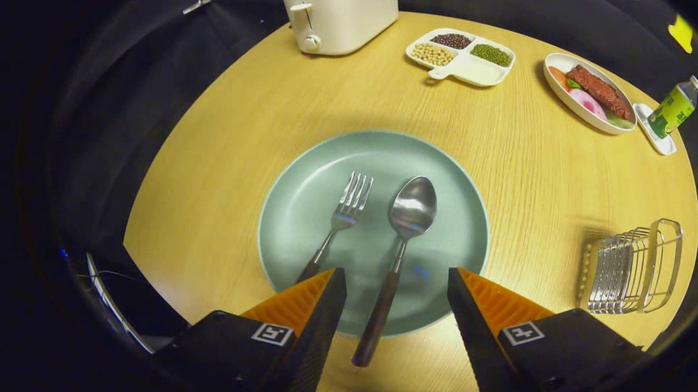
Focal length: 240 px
Question: In terms of distance to the camera, which is greater: the plate seen at <293, 201> or the spoon seen at <414, 207>?
Answer: the plate

Question: Report the point-to-point distance between the fork seen at <340, 219> and the plate seen at <293, 201>. Measure in centimeters.
Answer: 5.3 cm

Question: nearer the camera? point <438, 7> or the fork seen at <340, 219>
Answer: the fork seen at <340, 219>

